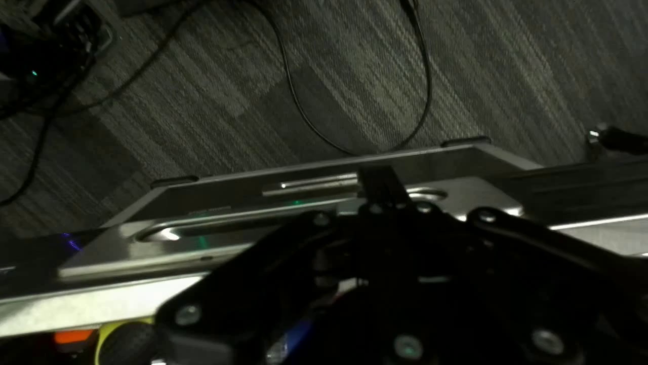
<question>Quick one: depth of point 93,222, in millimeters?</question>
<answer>Roughly 1113 mm.</answer>
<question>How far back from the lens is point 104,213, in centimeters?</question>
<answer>Roughly 110.6 cm.</answer>
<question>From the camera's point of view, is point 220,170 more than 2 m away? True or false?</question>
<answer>False.</answer>
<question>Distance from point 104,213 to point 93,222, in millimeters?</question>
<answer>Roughly 45 mm.</answer>
